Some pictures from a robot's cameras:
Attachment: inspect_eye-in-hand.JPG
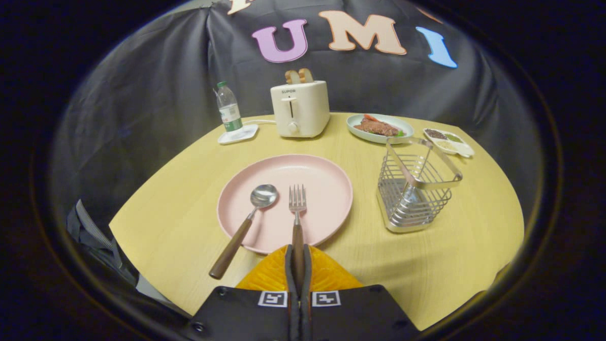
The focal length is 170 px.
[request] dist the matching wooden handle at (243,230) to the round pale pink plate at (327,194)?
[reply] approx. 145 millimetres
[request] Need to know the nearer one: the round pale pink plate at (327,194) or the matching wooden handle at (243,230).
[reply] the matching wooden handle
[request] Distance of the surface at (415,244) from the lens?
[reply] approx. 166 millimetres
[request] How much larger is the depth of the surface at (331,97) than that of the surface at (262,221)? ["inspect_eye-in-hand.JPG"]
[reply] approx. 468 millimetres
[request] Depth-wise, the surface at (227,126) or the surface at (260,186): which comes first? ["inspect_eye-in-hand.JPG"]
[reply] the surface at (260,186)
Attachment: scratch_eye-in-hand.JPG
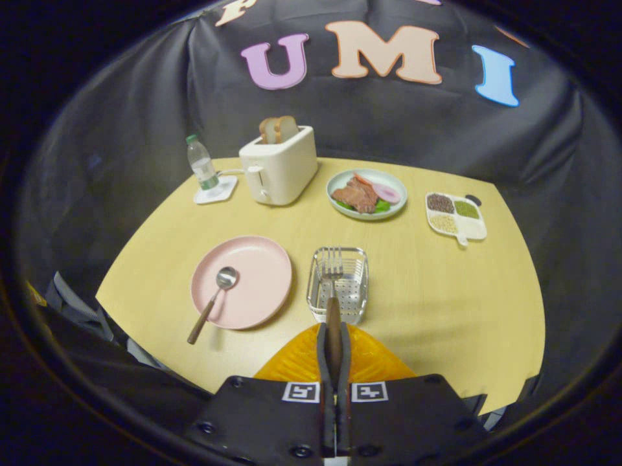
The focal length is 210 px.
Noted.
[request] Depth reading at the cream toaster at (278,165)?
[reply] approx. 447 millimetres
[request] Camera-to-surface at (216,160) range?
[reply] approx. 860 millimetres
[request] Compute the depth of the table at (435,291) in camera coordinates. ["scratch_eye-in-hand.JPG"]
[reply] approx. 327 millimetres
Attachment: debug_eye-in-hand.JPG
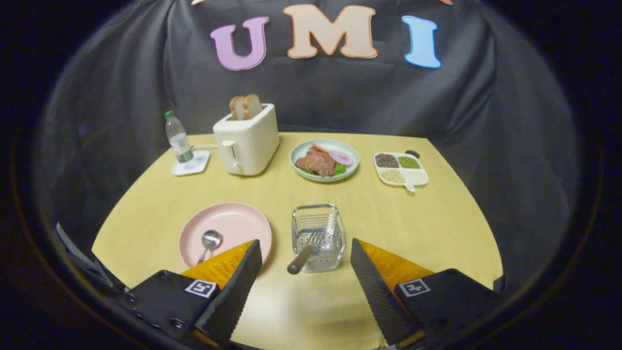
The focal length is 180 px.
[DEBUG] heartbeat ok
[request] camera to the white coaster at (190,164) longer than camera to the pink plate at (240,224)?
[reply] yes
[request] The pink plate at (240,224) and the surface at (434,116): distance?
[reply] approx. 868 millimetres
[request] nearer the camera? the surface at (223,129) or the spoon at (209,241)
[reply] the spoon at (209,241)
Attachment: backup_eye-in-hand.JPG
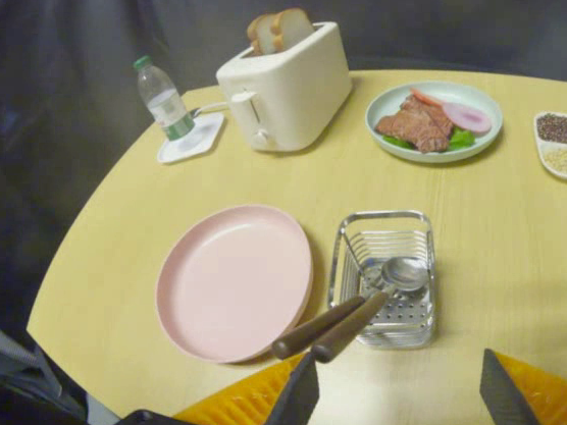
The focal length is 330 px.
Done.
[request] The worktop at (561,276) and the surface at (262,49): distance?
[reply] approx. 539 millimetres
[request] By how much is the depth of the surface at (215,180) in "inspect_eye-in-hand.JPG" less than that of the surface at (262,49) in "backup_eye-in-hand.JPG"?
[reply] 122 millimetres
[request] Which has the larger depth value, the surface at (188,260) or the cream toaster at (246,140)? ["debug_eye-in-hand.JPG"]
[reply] the cream toaster at (246,140)
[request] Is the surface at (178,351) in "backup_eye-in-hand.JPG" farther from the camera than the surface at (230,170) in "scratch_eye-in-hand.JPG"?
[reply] no
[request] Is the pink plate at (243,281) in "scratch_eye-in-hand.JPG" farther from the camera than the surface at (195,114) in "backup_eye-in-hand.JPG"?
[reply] no
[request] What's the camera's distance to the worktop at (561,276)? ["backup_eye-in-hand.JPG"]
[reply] approx. 246 millimetres
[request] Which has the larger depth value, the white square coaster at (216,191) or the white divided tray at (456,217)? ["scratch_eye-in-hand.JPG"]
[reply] the white square coaster
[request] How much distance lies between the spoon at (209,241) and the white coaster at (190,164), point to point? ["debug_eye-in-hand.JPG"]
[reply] approx. 367 millimetres
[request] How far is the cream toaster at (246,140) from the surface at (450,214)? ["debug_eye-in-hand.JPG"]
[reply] approx. 576 millimetres
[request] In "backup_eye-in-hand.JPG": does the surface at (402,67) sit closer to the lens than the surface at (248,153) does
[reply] no
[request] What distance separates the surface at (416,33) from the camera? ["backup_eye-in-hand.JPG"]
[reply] approx. 582 millimetres
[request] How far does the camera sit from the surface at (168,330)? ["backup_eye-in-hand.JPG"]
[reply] approx. 365 millimetres
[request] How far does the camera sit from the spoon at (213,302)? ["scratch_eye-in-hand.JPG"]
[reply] approx. 343 millimetres
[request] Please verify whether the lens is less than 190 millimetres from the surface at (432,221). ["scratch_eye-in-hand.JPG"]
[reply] no
